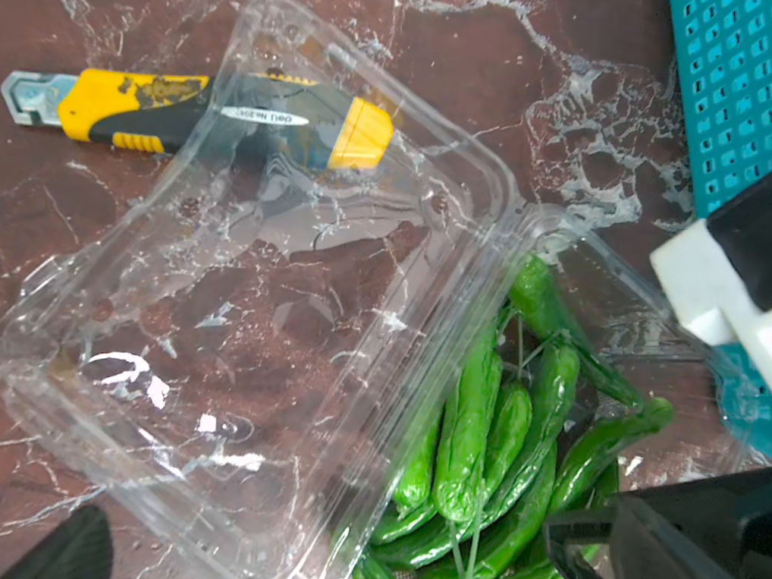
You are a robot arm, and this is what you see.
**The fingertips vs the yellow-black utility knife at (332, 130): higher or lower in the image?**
lower

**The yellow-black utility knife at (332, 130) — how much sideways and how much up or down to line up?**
left 0 in / up 1 in

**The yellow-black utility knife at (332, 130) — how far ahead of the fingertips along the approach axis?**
around 6 in

